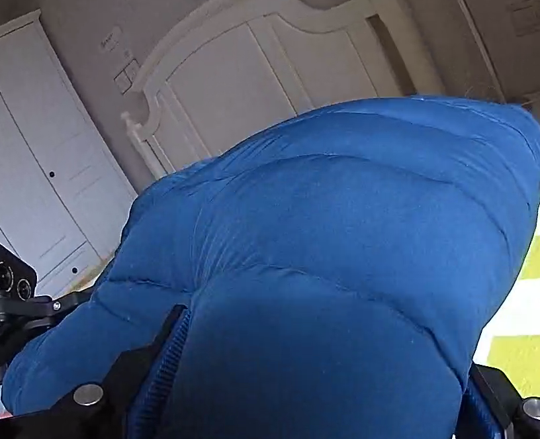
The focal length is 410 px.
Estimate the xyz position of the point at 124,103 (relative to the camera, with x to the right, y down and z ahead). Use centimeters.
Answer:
(-77.9, -61.0, 201.9)

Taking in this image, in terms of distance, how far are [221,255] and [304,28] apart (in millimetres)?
1231

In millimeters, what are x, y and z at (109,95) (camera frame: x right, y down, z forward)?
(-895, -680, 2065)

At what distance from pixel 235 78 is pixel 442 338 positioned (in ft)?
4.87

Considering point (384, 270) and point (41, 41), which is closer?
point (384, 270)

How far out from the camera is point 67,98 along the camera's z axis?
222.7 centimetres

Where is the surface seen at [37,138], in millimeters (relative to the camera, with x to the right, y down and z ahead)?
(-1376, -467, 2094)

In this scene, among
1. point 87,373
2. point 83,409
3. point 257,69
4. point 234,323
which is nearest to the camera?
point 83,409

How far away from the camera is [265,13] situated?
1217 mm

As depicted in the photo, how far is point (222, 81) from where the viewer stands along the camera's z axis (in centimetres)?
149.4

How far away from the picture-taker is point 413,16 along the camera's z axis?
992 millimetres

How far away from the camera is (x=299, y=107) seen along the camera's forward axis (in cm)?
136.2

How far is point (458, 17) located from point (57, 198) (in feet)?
7.16

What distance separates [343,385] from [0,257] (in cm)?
27.1

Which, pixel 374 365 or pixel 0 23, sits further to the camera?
pixel 0 23

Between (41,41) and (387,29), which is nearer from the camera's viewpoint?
(387,29)

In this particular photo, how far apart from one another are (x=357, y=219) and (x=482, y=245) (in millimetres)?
33

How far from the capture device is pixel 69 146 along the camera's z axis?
7.328ft

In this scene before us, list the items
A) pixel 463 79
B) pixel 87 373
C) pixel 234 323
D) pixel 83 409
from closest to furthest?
pixel 83 409 < pixel 234 323 < pixel 87 373 < pixel 463 79

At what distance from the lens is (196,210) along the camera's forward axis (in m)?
0.13

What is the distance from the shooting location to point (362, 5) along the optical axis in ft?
3.37

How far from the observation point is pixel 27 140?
2.06 metres

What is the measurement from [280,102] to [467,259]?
4.499 feet
